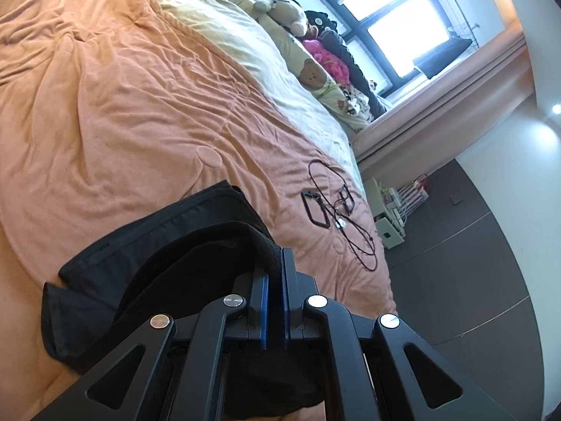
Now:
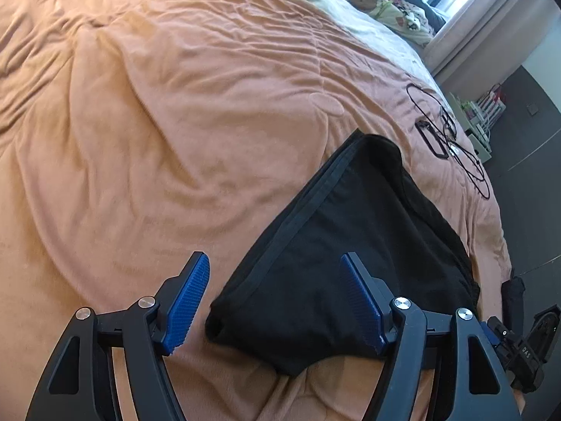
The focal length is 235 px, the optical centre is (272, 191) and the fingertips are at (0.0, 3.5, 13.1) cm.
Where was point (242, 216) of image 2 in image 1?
[110, 212]
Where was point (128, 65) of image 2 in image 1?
[81, 83]
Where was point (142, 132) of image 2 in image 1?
[71, 135]
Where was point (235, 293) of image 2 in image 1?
[80, 262]
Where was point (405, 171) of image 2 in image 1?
[259, 222]
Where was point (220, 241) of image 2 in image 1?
[90, 222]
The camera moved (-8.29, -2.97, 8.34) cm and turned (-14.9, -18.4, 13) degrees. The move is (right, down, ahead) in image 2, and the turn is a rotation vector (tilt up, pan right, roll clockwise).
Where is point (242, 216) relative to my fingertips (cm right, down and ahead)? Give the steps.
Match in image 1: (110, 212)
Lens distortion: too large to triangulate
Depth by eye ≈ 20.0 cm
Right of the camera = (x - centre x) · depth / focal length = (242 - 272) · 20.0 / 235 = -2.6 cm
Down from the camera = (y - centre y) · depth / focal length = (216 - 191) · 20.0 / 235 = 2.1 cm
From the fingertips = (right, down, depth) - fingertips = (-2.6, 2.1, 20.0) - (0.0, 3.5, 13.1) = (-2.6, -1.4, 6.9) cm
Between the fingers? no
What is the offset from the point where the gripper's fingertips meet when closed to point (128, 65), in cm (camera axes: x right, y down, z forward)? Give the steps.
Match in image 1: (81, 83)
Lens distortion: too large to triangulate
Depth by eye ≈ 20.3 cm
Right of the camera ≈ -16.5 cm
Down from the camera ≈ -14.5 cm
From the fingertips = (right, down, depth) - fingertips = (-16.5, -14.5, 20.3) - (0.0, 3.5, 13.1) = (-16.5, -18.0, 7.2) cm
Between the fingers? no
